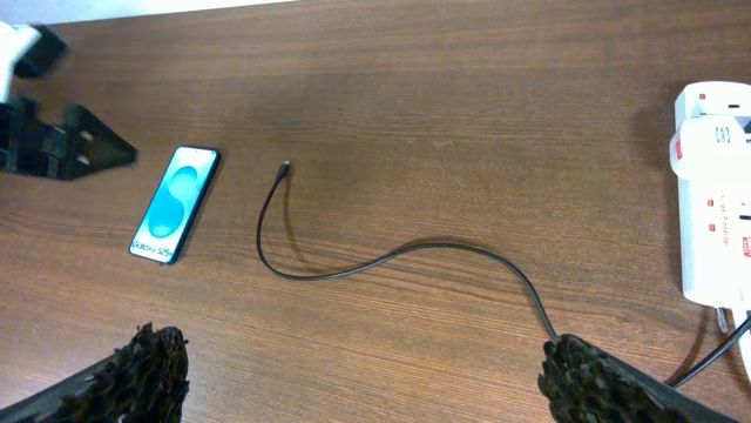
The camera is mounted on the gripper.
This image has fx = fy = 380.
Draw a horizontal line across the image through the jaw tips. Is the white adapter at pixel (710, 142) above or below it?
The white adapter at pixel (710, 142) appears above the jaw tips in the image.
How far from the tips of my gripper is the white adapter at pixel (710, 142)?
I'd put it at 35.6 cm.
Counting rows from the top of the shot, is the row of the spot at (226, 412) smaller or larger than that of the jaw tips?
The row number is larger for the spot at (226, 412).
